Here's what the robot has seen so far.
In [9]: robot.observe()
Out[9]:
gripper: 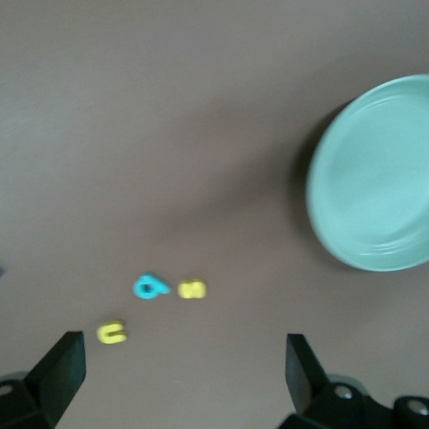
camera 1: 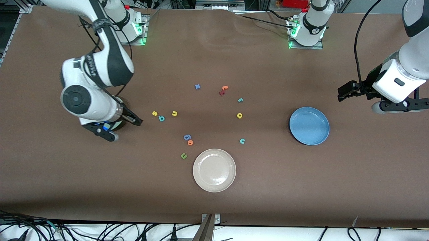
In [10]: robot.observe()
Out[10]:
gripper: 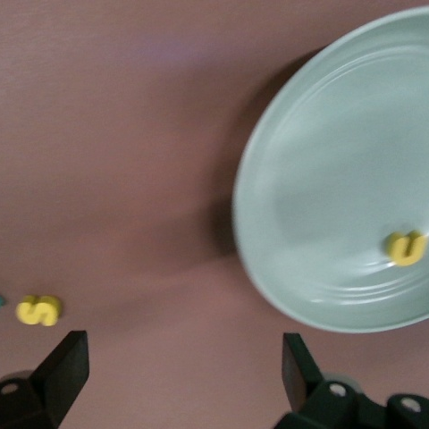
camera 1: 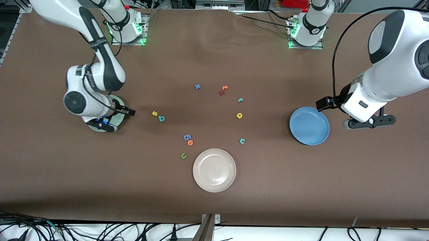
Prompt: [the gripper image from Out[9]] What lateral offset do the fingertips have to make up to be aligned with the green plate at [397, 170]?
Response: right: 210 mm

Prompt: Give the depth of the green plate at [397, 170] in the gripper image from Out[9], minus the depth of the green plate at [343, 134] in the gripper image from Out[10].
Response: 158 mm

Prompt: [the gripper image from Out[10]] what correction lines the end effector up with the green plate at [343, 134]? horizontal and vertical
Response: right: 91 mm, up: 103 mm

